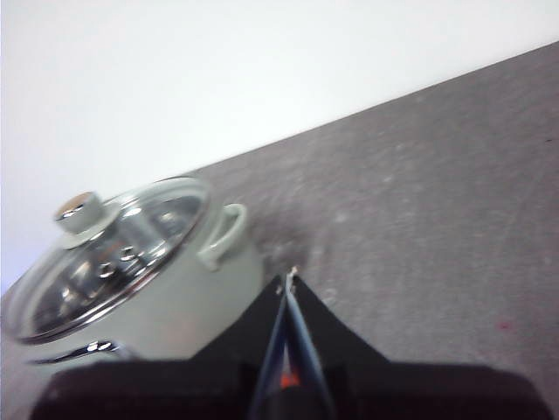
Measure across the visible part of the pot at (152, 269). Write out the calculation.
True span ~ 26.7 cm
Edges: (12, 296), (257, 254)
Span in pixels = sqrt((257 - 12)**2 + (296 - 254)**2) = 249 px
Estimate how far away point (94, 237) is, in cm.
37.9
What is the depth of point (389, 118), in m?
0.686
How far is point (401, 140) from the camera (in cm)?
60.4
